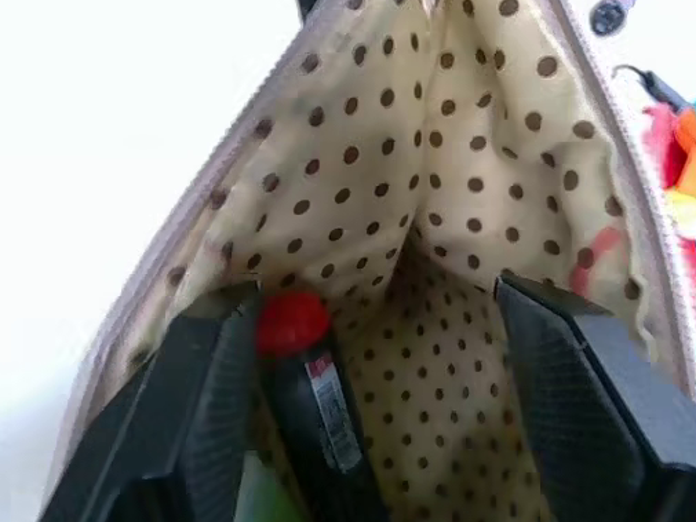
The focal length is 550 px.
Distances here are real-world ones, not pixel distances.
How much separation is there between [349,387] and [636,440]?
0.253 feet

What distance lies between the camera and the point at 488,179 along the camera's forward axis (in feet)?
0.389

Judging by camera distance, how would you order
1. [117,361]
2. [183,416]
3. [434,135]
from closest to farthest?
[183,416] < [117,361] < [434,135]

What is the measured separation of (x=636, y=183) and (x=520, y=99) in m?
0.025

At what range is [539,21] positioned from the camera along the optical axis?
9.1 cm

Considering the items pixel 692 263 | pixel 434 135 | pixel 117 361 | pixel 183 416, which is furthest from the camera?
pixel 692 263

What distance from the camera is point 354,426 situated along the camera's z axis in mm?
131

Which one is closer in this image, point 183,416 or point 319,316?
point 183,416

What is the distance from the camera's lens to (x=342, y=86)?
90 mm

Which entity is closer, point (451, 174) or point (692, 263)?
point (451, 174)

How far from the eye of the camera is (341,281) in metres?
0.138

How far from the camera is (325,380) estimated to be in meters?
0.124

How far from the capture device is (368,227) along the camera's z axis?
0.127 metres

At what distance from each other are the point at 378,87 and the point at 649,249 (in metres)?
0.054

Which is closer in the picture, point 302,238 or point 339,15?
point 339,15

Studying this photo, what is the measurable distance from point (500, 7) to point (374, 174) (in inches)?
1.54

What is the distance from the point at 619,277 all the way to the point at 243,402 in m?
0.068

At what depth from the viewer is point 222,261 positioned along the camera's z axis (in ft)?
0.312

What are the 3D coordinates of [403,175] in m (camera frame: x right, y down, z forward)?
(0.012, -0.019, 0.120)

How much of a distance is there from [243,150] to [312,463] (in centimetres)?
7.7

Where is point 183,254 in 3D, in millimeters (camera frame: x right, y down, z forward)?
(-27, -1, 89)

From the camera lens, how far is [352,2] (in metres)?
0.083

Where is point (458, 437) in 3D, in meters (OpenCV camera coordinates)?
(0.030, 0.048, 0.149)
